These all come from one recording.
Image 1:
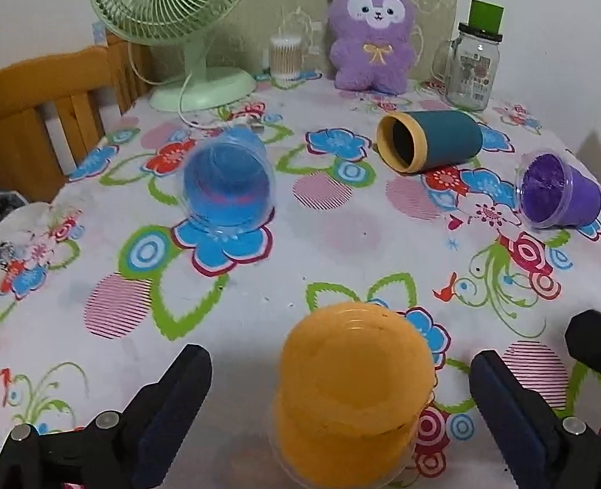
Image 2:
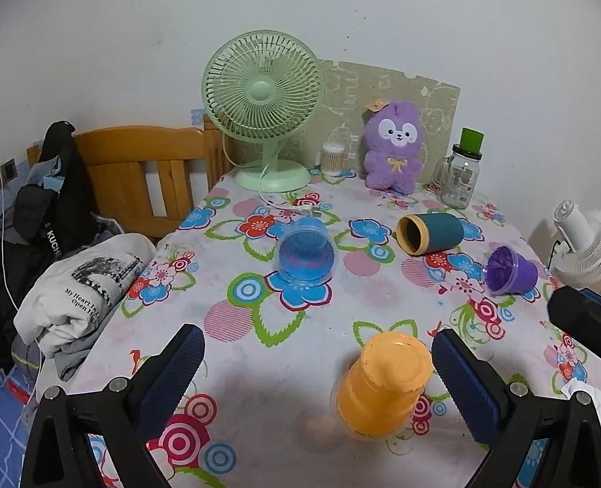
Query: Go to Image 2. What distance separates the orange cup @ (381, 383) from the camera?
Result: around 6.0 in
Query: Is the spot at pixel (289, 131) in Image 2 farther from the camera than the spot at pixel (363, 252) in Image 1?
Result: yes
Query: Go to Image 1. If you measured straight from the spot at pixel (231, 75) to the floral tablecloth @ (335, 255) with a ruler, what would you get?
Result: around 16.0 in
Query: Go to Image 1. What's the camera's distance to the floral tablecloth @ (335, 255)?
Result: around 10.0 in
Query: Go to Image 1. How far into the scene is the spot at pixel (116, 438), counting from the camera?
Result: around 2.8 in
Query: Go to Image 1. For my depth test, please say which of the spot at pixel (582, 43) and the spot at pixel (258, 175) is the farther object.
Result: the spot at pixel (582, 43)
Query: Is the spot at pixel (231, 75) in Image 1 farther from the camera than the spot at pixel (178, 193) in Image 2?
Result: no
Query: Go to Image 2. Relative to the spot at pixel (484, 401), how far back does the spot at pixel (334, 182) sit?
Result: around 22.3 in
